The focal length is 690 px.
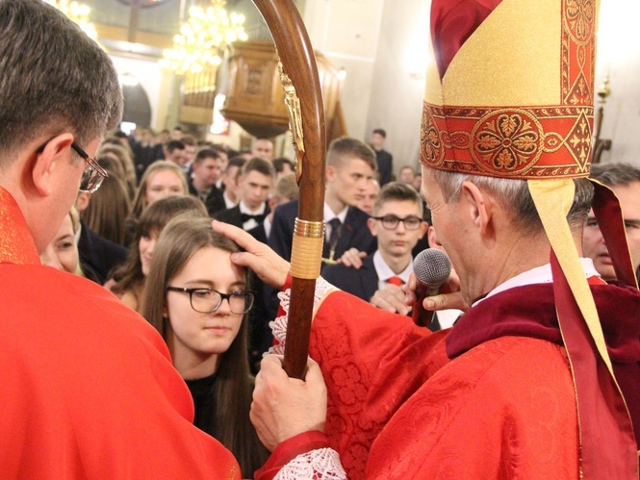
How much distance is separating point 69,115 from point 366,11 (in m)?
14.9

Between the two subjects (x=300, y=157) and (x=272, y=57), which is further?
(x=272, y=57)

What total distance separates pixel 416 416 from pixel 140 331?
23.2 inches

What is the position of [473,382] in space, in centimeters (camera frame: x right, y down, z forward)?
(31, 29, 138)

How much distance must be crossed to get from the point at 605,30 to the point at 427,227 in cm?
529

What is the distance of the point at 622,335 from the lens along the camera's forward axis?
146cm

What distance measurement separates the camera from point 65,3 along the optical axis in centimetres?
1282

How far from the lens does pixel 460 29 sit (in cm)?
162

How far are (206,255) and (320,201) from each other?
1038mm

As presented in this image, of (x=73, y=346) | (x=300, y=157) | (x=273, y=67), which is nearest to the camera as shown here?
(x=73, y=346)

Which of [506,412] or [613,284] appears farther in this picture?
[613,284]

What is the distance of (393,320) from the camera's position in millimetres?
2187

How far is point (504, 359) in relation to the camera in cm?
139

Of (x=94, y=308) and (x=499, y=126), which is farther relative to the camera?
(x=499, y=126)

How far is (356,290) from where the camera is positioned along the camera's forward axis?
13.6 feet

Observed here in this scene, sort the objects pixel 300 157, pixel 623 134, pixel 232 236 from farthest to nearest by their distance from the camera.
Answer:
pixel 623 134 > pixel 232 236 > pixel 300 157

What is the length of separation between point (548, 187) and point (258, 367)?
2.24 m

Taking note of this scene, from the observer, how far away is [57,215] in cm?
132

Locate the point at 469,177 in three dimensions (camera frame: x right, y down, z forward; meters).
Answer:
(0.35, -0.14, 1.60)

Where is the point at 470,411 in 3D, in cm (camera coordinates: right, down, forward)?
(30, 34, 136)

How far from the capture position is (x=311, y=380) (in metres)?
1.77

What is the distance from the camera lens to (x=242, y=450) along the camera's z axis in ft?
8.08

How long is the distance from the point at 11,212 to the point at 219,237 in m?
1.42
